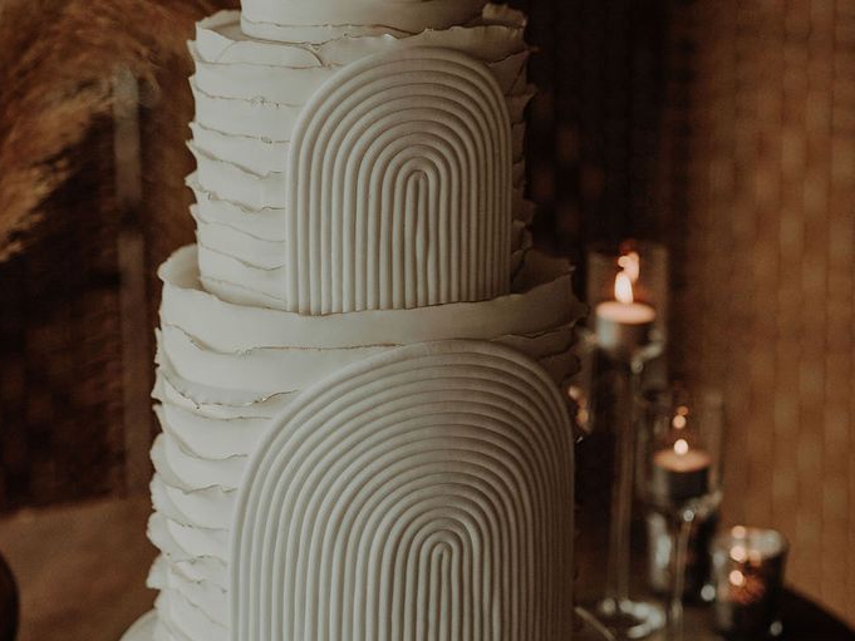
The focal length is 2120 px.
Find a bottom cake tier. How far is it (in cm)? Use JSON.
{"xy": [364, 511], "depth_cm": 106.9}
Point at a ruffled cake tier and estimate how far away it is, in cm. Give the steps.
Location: (250, 393)
Edges: (148, 581), (536, 254)
Apparent size = sqrt((536 - 148)^2 + (581 - 254)^2) = 507 px
True size: about 26.4 cm
Depth = focal length * true size / apparent size = 2120 * 26.4 / 507 = 110.4 cm
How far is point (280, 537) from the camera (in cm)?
107.5
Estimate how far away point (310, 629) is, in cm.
108.5
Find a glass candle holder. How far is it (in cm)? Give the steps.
Location: (625, 365)
Edges: (625, 241), (625, 636)
Apparent size = 636 - 241 = 395 px
True size: about 28.0 cm
Depth = focal length * true size / apparent size = 2120 * 28.0 / 395 = 150.3 cm
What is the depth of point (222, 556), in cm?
110.4
